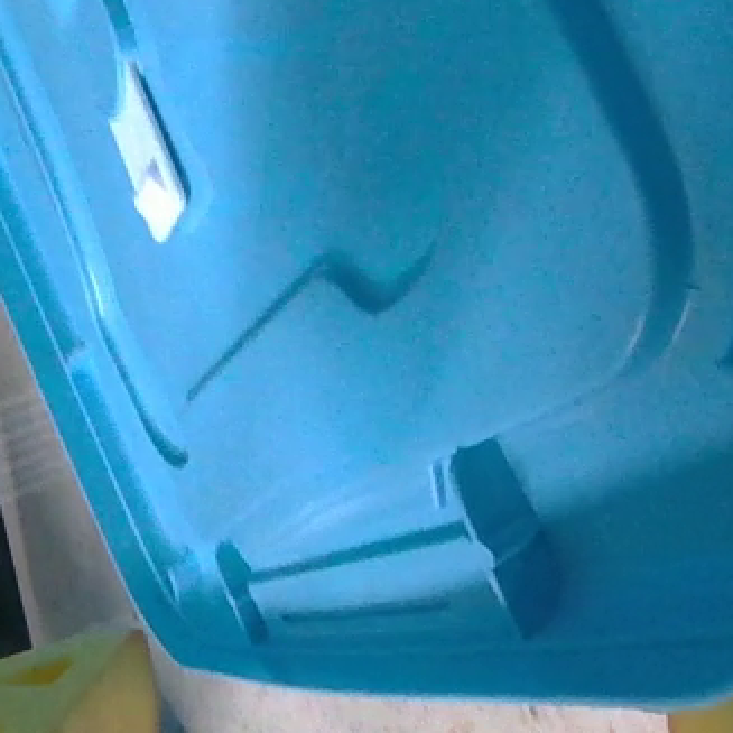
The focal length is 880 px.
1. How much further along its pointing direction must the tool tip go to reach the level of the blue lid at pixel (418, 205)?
Around 3.6 cm to go.
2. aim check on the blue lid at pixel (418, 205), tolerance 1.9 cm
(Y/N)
N.
